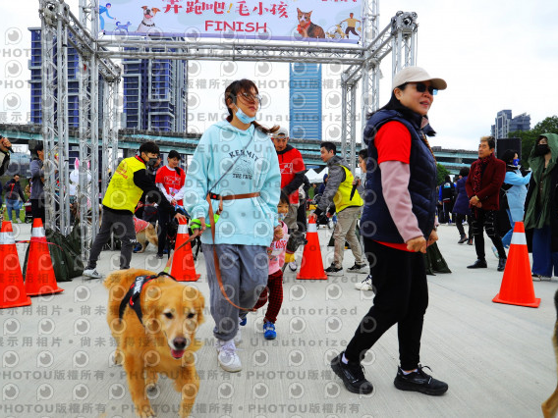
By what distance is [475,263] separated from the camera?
749 cm

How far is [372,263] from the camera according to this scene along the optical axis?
2.64 m

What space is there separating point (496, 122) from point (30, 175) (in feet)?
154

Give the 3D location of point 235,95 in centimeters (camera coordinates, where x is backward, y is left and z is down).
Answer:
(-290, 31, -82)

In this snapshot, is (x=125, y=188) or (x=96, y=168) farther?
(x=96, y=168)

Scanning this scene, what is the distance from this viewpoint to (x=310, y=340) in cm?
360

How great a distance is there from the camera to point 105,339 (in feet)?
11.6

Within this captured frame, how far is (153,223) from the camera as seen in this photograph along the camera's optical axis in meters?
9.90

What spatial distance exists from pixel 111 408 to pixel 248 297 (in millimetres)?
1084

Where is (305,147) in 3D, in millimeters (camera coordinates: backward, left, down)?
(-63011, -4037, -9538)

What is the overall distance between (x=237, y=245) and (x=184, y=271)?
145 inches

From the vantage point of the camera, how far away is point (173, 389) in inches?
102

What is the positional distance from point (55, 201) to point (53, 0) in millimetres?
3469

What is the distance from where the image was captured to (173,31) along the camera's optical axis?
9.36 metres

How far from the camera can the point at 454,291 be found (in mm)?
5542

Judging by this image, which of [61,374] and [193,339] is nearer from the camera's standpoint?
[193,339]

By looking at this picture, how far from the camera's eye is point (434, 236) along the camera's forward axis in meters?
2.77

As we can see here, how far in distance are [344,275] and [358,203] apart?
49.2 inches

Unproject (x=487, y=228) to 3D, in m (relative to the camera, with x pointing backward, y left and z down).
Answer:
(-7.48, -3.81, 0.35)

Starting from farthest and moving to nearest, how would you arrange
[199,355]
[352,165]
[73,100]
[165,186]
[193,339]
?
[73,100] → [352,165] → [165,186] → [199,355] → [193,339]

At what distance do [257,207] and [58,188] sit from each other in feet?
19.9

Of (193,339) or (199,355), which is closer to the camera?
(193,339)

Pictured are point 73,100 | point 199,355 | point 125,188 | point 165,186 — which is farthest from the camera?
point 73,100
